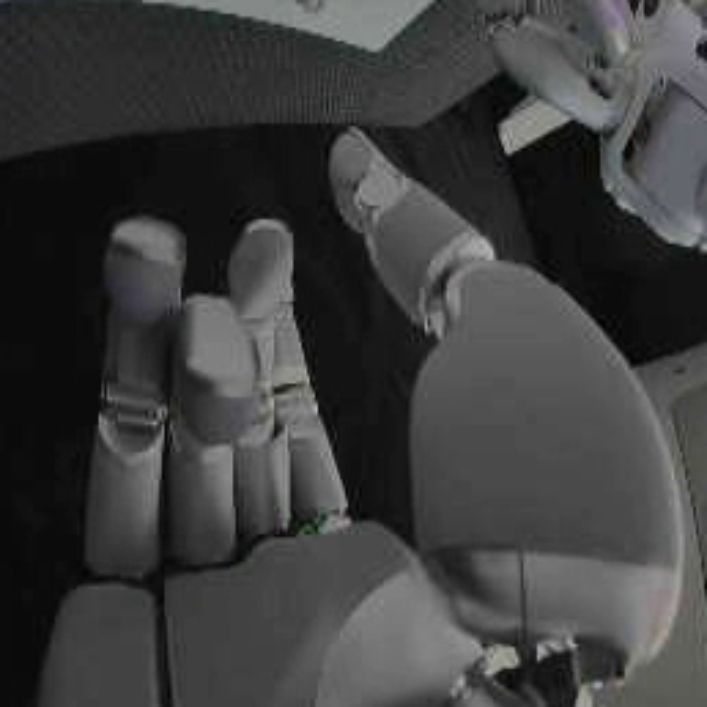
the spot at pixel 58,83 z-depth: 15.4 centimeters
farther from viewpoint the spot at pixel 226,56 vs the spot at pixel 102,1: the spot at pixel 226,56
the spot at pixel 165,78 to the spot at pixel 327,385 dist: 56.6 centimeters
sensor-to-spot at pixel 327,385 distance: 73.6 centimeters
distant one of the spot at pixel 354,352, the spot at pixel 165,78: the spot at pixel 354,352
